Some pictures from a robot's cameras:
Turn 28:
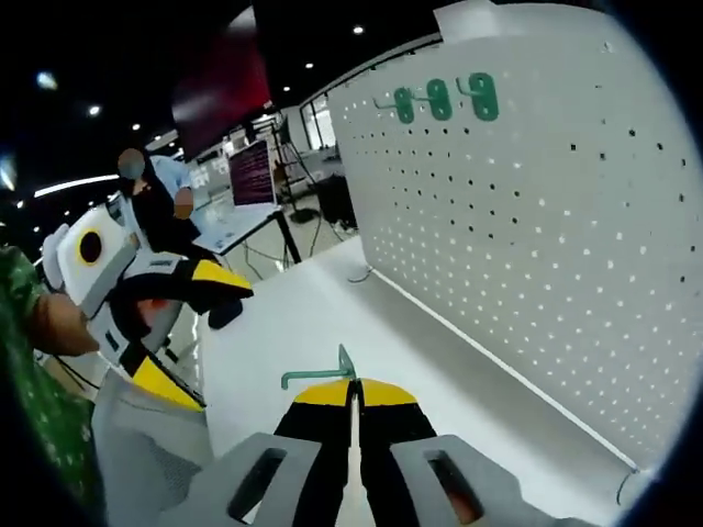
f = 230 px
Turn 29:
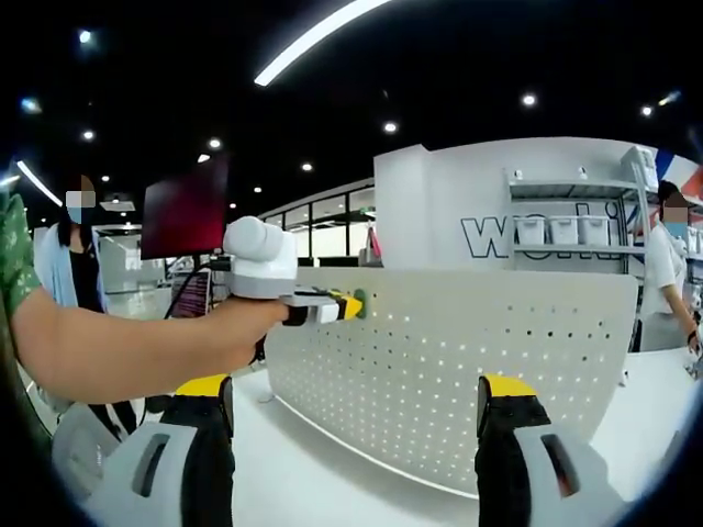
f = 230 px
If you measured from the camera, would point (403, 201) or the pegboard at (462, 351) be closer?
pegboard at (462, 351)
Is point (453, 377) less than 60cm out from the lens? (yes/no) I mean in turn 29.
yes
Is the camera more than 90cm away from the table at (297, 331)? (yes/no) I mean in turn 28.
no
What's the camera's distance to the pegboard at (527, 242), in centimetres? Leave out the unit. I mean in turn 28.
16.8
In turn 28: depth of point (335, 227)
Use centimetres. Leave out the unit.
278.3
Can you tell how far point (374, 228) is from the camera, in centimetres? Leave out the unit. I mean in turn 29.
300.9
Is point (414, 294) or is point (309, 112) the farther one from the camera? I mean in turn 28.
point (309, 112)
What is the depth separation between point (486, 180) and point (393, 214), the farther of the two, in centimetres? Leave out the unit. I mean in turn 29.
54.7
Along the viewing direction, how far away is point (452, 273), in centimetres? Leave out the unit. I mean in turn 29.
25.0
